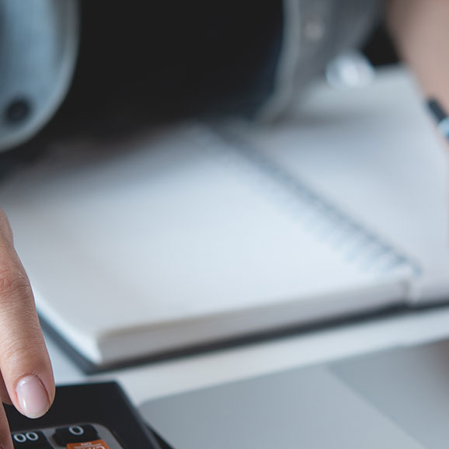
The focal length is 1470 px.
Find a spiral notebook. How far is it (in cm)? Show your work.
Position in the image: (242, 227)
Edges: (22, 261), (447, 198)
Apparent size = √((447 − 22)² + (261 − 198)²) = 430 px
Actual size ≈ 21.4 cm
Distance from the camera = focal length × actual size / apparent size = 1470 × 21.4 / 430 = 73.2 cm
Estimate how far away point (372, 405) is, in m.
0.62
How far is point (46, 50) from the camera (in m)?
0.75
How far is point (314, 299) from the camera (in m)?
0.67
